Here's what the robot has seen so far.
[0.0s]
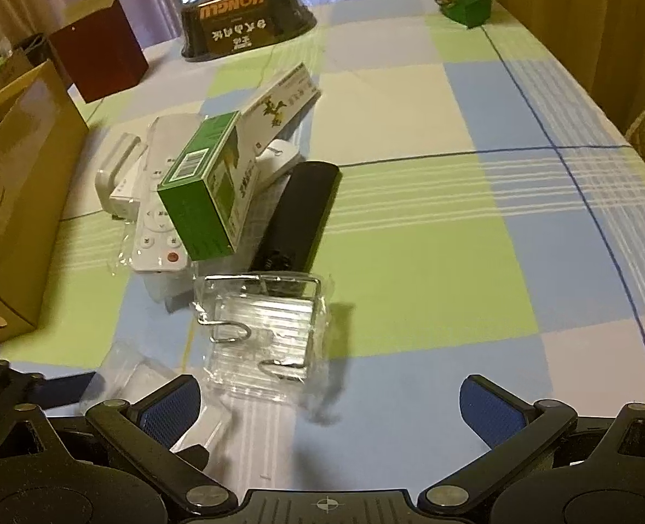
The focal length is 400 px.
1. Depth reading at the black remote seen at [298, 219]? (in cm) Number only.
29.9
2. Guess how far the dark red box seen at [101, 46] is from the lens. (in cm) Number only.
49.1
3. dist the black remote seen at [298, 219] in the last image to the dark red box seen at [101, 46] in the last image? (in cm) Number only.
47.4
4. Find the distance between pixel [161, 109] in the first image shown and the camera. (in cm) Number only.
48.2
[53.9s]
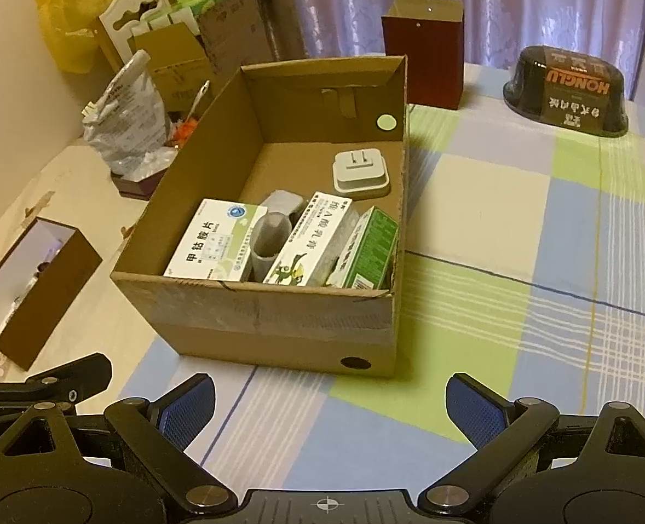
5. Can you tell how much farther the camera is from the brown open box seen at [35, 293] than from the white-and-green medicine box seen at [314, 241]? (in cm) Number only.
40.2
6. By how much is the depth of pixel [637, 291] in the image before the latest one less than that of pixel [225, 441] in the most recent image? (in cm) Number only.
10.3
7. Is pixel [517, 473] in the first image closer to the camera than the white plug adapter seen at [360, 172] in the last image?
yes
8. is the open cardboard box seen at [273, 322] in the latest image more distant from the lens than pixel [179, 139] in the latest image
no
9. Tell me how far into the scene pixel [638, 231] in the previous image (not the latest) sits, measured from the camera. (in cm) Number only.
24.5
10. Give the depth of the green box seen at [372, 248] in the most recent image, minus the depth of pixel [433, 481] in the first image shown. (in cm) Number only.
14.0
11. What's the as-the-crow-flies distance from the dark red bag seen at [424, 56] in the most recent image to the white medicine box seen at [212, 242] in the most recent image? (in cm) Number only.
39.2
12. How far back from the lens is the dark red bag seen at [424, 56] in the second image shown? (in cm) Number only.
51.4
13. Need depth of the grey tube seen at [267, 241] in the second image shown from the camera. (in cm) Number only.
36.3
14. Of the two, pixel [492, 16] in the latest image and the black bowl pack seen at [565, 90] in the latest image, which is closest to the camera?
black bowl pack seen at [565, 90] in the latest image
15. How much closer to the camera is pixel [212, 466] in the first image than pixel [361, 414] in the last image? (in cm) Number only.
11.1
